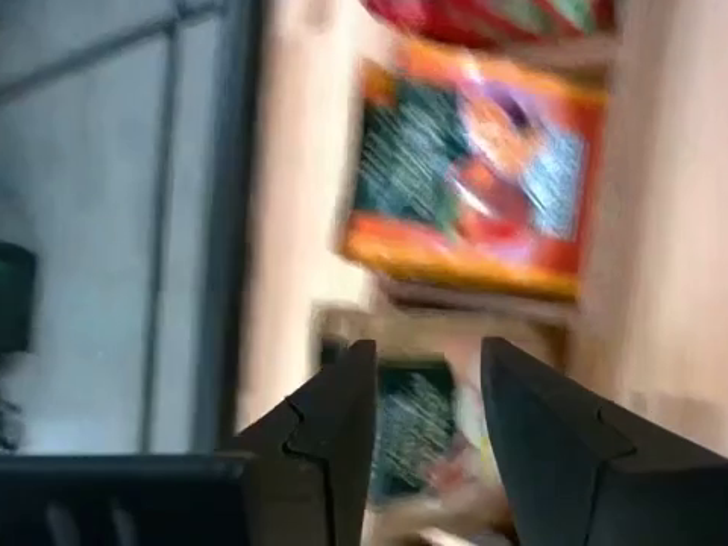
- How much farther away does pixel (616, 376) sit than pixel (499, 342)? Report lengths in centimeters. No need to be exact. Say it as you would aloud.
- Six centimetres.
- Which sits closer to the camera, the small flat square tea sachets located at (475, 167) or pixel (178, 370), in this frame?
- The small flat square tea sachets located at (475, 167).
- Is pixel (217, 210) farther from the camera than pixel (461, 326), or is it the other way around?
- Pixel (217, 210).
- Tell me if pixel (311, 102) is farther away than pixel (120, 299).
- Nope.
